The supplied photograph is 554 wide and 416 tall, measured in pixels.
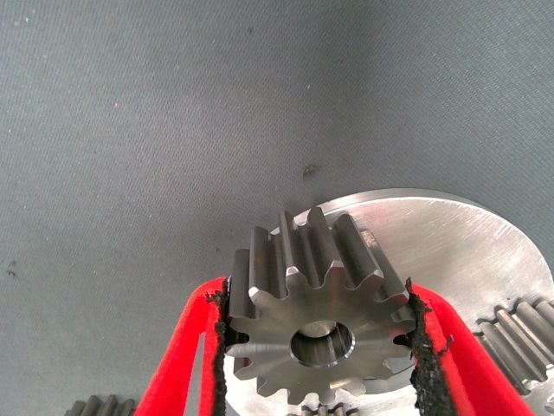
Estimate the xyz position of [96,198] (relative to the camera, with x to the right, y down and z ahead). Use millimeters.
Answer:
(-62, -5, 112)

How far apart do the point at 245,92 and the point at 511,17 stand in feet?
0.257

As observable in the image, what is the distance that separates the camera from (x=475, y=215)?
0.110m

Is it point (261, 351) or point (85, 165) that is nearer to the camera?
point (261, 351)

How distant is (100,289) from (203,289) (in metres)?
0.067

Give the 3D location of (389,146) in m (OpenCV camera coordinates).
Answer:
(0.034, -0.021, 0.109)

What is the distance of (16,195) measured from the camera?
0.110 metres

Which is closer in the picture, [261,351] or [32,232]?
[261,351]

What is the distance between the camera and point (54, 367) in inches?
5.78

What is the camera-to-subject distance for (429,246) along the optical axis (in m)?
0.113

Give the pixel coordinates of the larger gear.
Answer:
(318, 323)

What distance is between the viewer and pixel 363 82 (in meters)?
0.100

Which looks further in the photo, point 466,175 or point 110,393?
point 110,393

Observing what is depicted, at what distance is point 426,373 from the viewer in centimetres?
7.5

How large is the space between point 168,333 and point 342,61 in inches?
4.81

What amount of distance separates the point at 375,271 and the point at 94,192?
0.092 meters

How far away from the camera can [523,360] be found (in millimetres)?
118

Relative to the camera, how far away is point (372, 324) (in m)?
0.082
